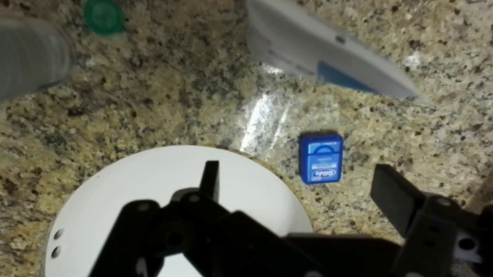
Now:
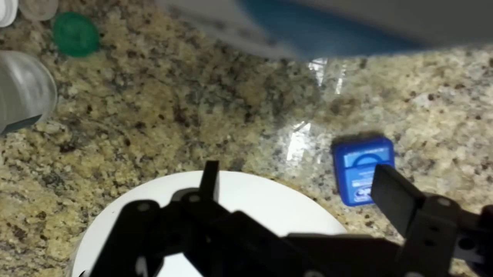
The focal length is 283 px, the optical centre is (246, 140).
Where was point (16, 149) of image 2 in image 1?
[22, 108]
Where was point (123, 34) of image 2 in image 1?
[146, 22]
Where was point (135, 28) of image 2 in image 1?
[157, 19]
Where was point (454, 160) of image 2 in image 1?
[381, 156]
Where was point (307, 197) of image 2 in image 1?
[275, 176]
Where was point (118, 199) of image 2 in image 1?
[115, 163]
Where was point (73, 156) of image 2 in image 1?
[80, 120]
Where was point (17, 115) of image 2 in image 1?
[48, 79]
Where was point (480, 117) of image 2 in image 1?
[400, 127]
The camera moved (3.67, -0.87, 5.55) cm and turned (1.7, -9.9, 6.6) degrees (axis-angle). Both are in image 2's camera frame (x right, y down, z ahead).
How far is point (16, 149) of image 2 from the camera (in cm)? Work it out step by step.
In image 1: (22, 108)
Lens distortion: small
Without the rotation = (22, 108) rotated by (-1.7, 9.9, -6.6) degrees = (91, 140)
Disparity in x = 91 − 16 = 75 px
Pixels from centre = 91 − 246 = -155 px
Depth = (focal length × move right − pixels from centre × move ahead) ÷ disparity = (283 × 3.67 − (-155) × 5.55) ÷ 75 = (1038.61 − (-860.25)) ÷ 75 = 1898.86 ÷ 75 = 25.3 cm
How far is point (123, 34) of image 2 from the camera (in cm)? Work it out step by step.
In image 1: (146, 22)
Lens distortion: small
Without the rotation = (146, 22) rotated by (-1.7, 9.9, -6.6) degrees = (188, 46)
Disparity in x = 188 − 123 = 65 px
Pixels from centre = 188 − 246 = -58 px
Depth = (focal length × move right − pixels from centre × move ahead) ÷ disparity = (283 × 3.67 − (-58) × 5.55) ÷ 65 = (1038.61 − (-321.9)) ÷ 65 = 1360.51 ÷ 65 = 20.9 cm
